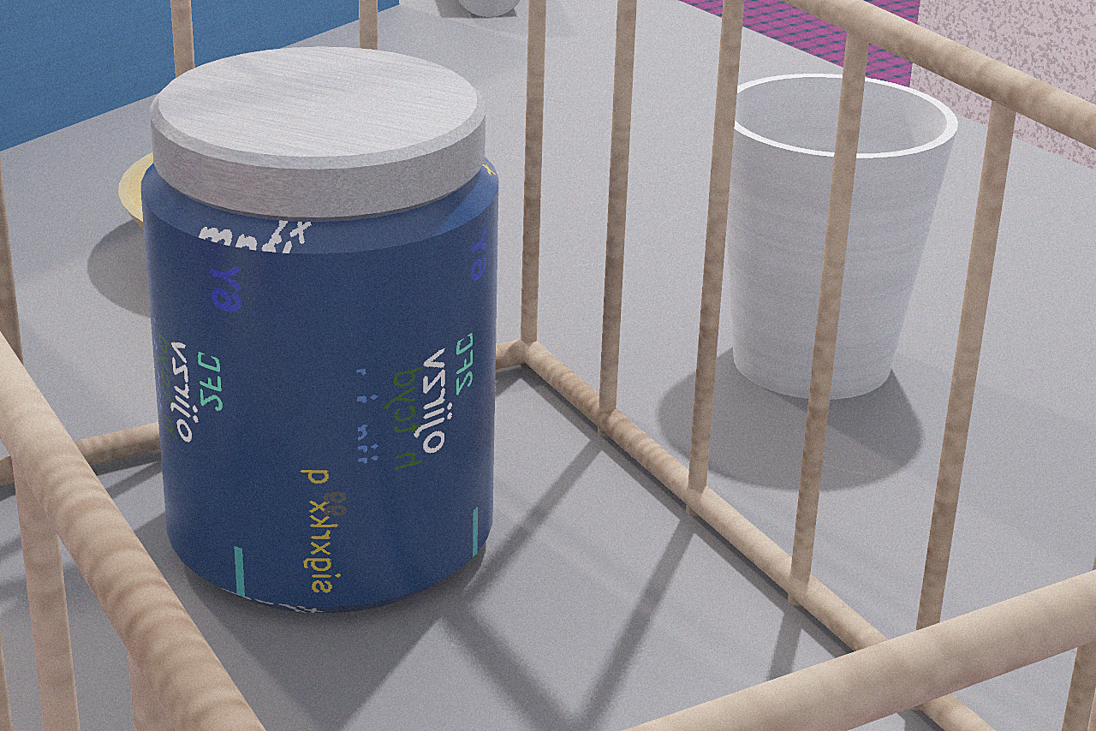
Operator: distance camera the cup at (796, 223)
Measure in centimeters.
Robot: 53.0
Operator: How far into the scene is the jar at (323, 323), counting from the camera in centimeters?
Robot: 41.7
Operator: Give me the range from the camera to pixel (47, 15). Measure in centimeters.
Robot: 71.2
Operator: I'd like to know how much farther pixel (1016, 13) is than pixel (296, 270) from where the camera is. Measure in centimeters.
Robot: 201.3
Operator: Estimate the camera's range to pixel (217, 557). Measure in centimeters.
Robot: 45.4
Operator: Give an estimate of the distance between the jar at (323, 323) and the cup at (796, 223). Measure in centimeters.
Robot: 16.5
